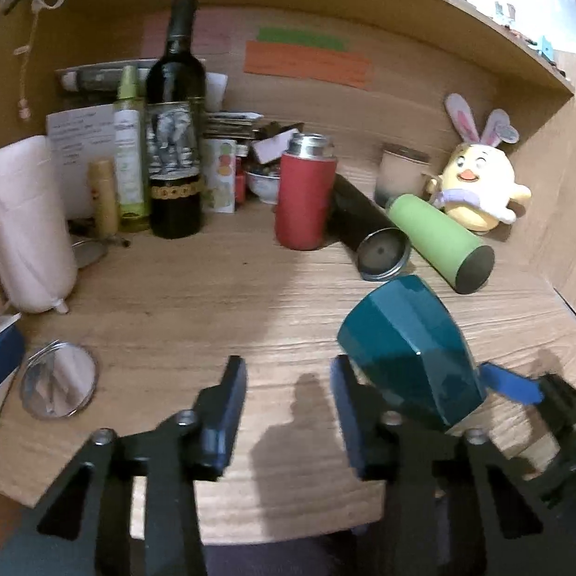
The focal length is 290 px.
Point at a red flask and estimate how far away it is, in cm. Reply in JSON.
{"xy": [309, 161], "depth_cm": 26.2}
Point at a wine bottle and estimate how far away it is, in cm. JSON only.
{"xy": [174, 84], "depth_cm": 21.7}
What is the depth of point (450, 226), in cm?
29.7
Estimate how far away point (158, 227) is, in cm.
31.3
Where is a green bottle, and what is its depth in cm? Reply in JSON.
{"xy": [128, 107], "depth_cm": 23.4}
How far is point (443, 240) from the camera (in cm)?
29.4
